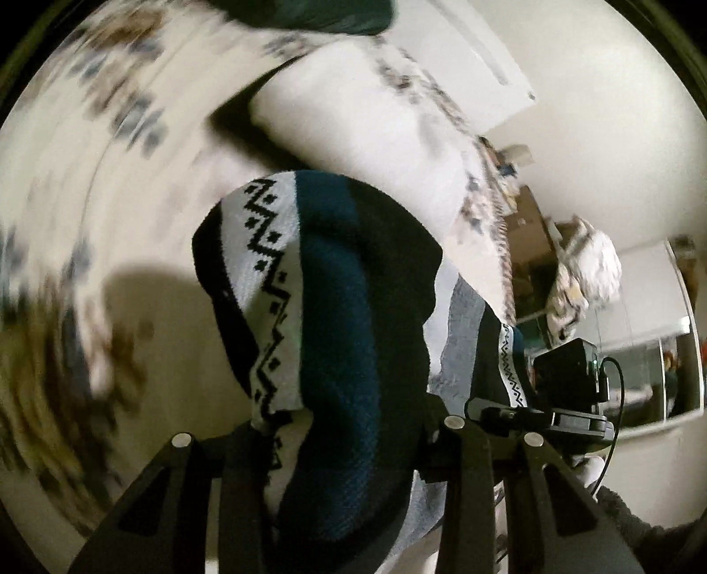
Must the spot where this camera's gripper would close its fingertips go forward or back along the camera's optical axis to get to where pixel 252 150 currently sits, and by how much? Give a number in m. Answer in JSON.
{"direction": "forward", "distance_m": 0.115}

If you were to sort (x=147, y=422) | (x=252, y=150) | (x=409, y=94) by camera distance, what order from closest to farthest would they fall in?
(x=147, y=422) → (x=252, y=150) → (x=409, y=94)

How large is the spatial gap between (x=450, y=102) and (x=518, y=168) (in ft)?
2.10

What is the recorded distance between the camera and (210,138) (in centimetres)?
21.5

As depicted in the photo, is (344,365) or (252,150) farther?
(252,150)

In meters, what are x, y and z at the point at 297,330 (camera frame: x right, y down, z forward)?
(-0.015, 0.009, 0.071)

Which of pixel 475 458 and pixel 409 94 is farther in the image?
pixel 409 94

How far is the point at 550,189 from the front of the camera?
4.254 ft

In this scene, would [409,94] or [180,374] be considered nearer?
[180,374]

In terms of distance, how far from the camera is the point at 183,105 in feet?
0.63

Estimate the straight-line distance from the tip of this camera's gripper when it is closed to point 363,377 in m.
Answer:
0.06

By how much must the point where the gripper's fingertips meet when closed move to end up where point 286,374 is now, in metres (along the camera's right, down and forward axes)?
(-0.018, -0.014, -0.060)

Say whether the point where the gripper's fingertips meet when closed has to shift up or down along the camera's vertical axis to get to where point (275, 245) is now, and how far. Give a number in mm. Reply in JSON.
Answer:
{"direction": "up", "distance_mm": 50}

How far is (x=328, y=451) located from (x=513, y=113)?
1525 mm

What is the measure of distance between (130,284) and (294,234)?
0.17m

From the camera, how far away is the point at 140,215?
16.4 cm

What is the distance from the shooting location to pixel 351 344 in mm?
70

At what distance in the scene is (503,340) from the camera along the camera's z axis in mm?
205

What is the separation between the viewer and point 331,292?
0.07 metres

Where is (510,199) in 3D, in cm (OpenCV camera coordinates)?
(81.9, -52.1, 117.8)

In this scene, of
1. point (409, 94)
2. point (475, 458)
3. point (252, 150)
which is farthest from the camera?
point (409, 94)

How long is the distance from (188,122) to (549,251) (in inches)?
69.18

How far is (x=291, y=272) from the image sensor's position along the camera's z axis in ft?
0.24

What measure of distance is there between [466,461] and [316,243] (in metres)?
0.08

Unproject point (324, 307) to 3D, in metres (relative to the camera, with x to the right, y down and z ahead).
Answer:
(-0.008, 0.002, 0.072)

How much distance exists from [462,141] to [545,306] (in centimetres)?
116.8

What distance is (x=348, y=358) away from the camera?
69 millimetres
